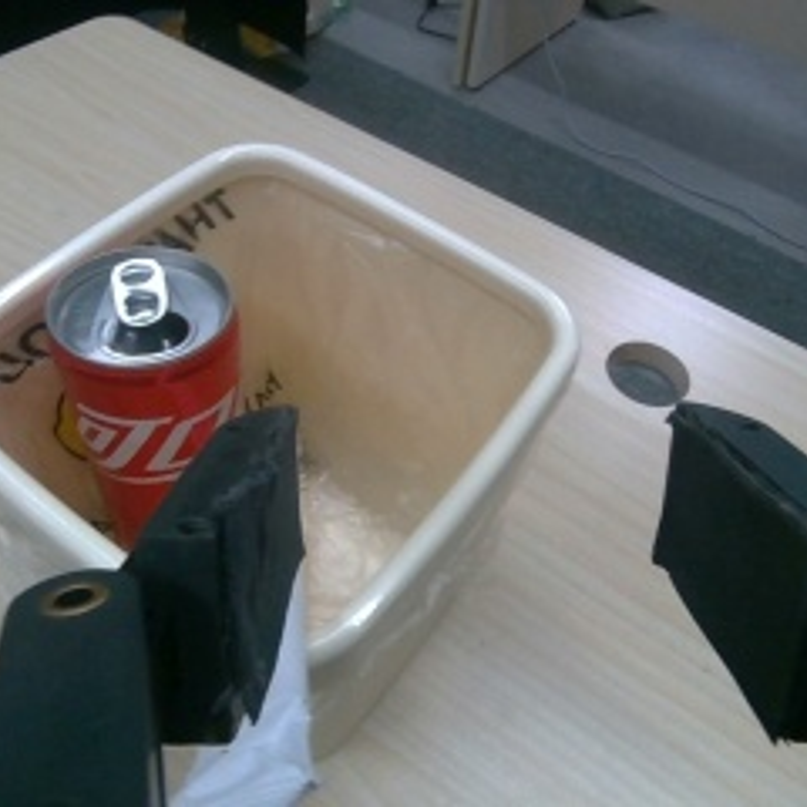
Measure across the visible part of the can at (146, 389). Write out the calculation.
True size ≈ 5.4 cm
Opposite edges: (71, 416), (239, 357)
Size in pixels = √((239 − 71)² + (416 − 357)²) = 178 px
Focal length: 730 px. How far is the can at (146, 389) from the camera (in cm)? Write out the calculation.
Distance = focal length × true size ÷ size in pixels = 730 × 5.4 ÷ 178 = 22.1 cm
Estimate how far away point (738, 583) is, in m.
0.081
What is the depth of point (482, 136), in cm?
170.5
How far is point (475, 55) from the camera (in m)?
1.760
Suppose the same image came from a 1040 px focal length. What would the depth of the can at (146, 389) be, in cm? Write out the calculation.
Distance = focal length × true size ÷ size in pixels = 1040 × 5.4 ÷ 178 = 31.6 cm
